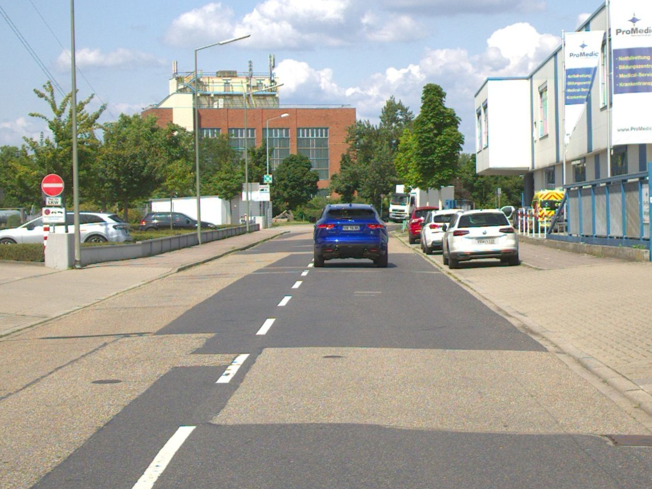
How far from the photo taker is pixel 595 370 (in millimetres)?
17411

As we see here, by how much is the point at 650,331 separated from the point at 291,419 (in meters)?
8.96

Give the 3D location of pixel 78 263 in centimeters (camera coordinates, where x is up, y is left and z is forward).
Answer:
(-49, 652, 4483)

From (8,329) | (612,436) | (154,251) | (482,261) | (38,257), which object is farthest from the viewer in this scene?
(154,251)

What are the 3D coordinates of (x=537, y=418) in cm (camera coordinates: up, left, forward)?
(-137, -168, 1344)

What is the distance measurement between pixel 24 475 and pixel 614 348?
10457 millimetres

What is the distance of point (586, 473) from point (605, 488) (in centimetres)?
53

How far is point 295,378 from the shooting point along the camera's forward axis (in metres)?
16.0

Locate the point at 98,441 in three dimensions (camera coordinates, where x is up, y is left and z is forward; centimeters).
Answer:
(-137, 159, 1199)

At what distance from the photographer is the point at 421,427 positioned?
1259 cm

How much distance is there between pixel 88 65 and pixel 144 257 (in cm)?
930

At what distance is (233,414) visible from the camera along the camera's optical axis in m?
13.2

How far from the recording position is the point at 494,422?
13.1 meters

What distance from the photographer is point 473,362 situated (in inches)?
707

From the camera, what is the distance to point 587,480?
407 inches

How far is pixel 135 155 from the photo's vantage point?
64510 mm

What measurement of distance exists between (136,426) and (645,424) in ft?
12.9

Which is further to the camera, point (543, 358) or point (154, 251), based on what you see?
point (154, 251)

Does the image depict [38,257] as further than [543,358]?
Yes

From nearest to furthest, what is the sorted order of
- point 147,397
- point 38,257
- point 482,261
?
1. point 147,397
2. point 482,261
3. point 38,257

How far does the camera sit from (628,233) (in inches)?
1714

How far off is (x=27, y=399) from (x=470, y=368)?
4.67m
